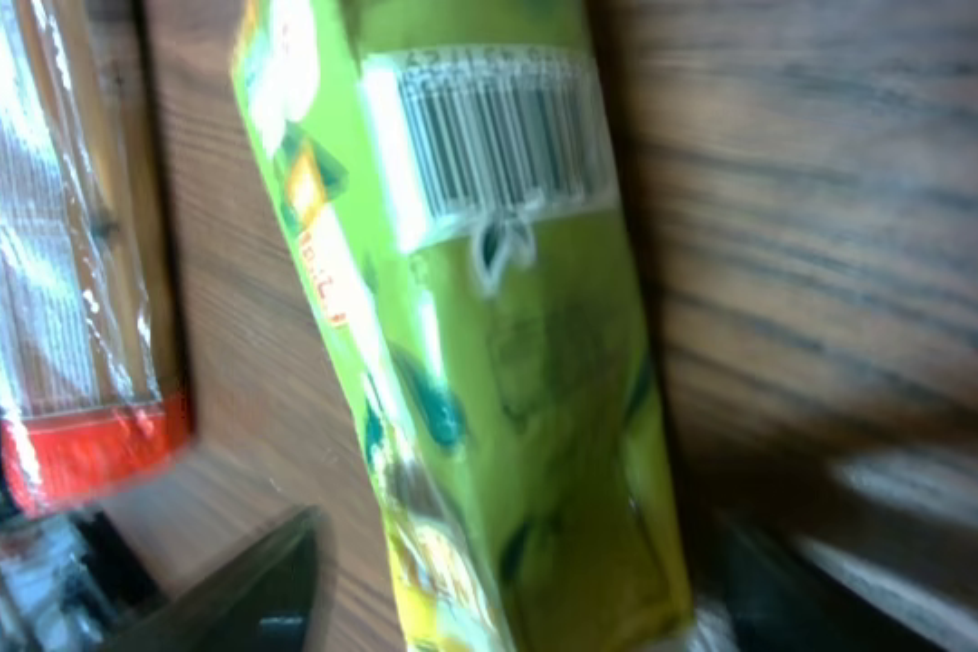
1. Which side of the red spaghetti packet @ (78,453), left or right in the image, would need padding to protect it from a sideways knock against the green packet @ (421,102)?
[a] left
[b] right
[b]
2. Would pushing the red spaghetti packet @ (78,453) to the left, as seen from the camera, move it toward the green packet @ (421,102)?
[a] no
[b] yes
[a]
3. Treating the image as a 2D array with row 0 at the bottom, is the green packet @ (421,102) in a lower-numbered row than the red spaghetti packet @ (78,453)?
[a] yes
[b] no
[b]
